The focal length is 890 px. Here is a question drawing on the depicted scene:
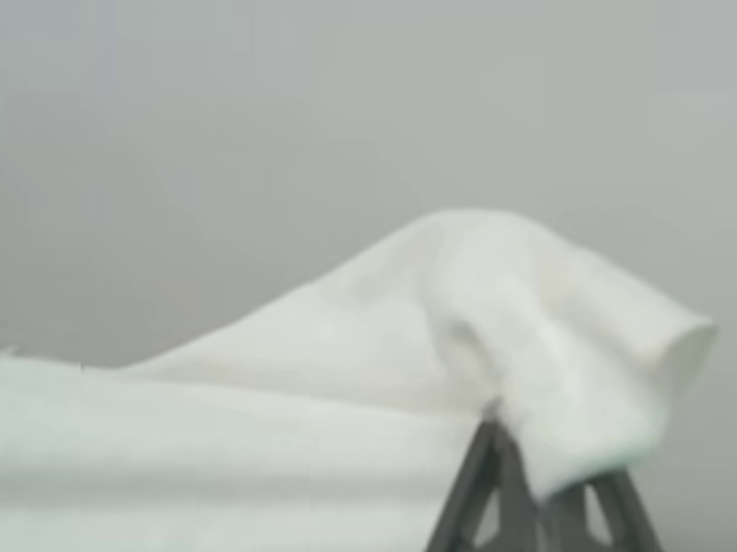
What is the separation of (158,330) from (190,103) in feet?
0.431

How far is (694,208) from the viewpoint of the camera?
444 mm

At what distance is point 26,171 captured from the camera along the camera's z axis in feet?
1.540

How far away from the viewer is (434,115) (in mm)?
435

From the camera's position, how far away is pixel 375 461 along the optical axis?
0.475 ft

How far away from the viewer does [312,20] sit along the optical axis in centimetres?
42.0

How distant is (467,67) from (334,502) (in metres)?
0.314

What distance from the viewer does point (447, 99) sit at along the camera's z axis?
0.431m

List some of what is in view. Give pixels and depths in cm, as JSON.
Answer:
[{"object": "pale wall", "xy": [648, 17], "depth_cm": 40.2}]

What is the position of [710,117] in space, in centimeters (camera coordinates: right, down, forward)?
(16.8, -8.0, 42.0)

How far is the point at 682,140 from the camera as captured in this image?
42.8 cm

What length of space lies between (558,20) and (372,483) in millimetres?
316

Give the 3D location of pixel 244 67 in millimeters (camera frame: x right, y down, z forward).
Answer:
(-54, -95, 434)

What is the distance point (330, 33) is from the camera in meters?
0.423
